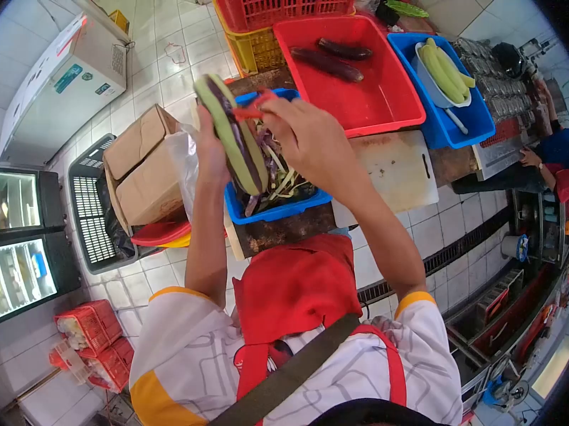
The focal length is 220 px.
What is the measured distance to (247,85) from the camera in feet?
1.87

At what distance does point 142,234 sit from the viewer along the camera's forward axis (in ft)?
2.09

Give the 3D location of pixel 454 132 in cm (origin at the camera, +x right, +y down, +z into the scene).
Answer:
(61.2, -28.7, 56.6)

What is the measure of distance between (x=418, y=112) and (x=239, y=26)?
1.770 ft

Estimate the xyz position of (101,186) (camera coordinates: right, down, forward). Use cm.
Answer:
(-107.8, -16.3, 95.4)

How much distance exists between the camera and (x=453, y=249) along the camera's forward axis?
1.50 m

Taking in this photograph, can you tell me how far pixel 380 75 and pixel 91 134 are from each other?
2573mm

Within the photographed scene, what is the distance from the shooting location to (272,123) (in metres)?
0.25

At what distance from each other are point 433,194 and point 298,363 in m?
0.63

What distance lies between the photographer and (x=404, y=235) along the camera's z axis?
27.3 cm

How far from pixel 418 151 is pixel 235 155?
1.829ft

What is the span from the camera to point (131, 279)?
163.2 centimetres

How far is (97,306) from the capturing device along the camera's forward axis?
1.43 m

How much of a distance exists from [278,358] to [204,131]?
30.1 centimetres

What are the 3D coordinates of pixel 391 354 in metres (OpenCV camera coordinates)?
(0.137, 0.176, 0.208)

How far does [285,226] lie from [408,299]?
1.226 ft

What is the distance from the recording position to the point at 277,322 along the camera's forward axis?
0.24 m

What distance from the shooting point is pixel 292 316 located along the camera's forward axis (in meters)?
0.25
